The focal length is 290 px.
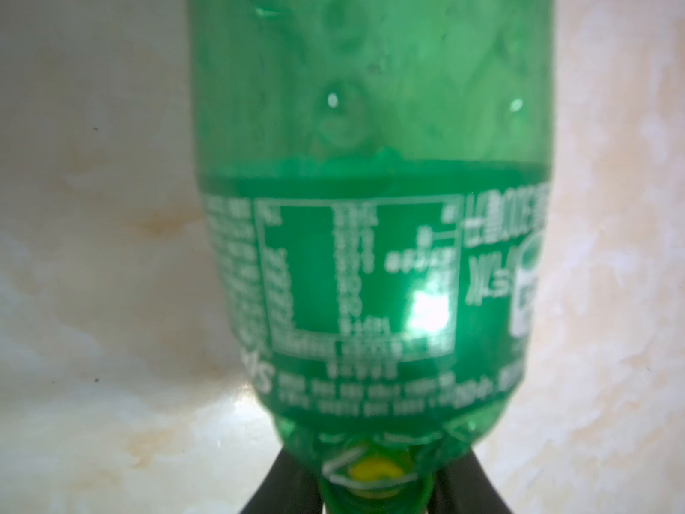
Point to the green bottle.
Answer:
[369,223]

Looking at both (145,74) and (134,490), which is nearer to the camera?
(145,74)

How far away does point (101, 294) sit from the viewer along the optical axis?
97 millimetres

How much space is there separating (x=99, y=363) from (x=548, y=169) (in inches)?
6.99

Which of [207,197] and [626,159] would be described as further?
[626,159]

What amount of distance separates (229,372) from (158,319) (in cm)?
2.9

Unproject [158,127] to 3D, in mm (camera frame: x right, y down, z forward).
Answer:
(-54, -36, 90)

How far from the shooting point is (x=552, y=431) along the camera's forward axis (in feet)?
0.47

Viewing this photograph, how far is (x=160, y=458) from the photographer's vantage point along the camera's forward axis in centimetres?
11.1

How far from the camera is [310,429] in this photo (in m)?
0.06

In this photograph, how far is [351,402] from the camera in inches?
2.15

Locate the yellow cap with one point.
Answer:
[371, 471]

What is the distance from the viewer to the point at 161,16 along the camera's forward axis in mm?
85

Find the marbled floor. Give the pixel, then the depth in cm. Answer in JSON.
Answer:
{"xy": [67, 223], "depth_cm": 9.2}

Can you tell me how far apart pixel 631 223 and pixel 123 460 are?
0.23 metres

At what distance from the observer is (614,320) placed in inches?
5.39

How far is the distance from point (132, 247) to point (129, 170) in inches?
0.86

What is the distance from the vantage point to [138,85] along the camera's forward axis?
0.287ft

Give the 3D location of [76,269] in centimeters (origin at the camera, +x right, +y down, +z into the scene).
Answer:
(-7.9, 0.3, 9.5)

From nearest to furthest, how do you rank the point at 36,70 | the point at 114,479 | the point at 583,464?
the point at 36,70
the point at 114,479
the point at 583,464
